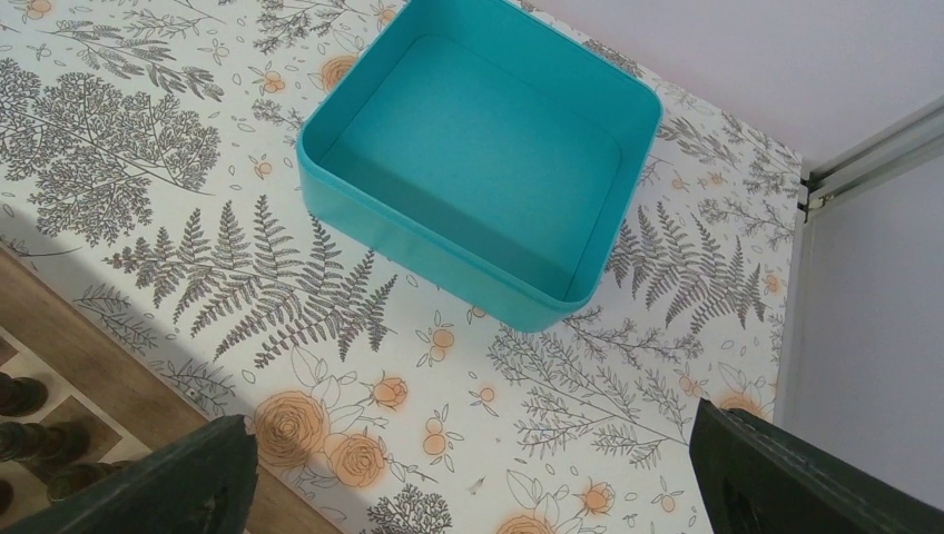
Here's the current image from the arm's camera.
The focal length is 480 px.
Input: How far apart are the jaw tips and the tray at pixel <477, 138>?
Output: 28.3 cm
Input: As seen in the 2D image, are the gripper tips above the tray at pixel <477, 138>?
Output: no
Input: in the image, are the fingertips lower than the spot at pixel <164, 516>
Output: no
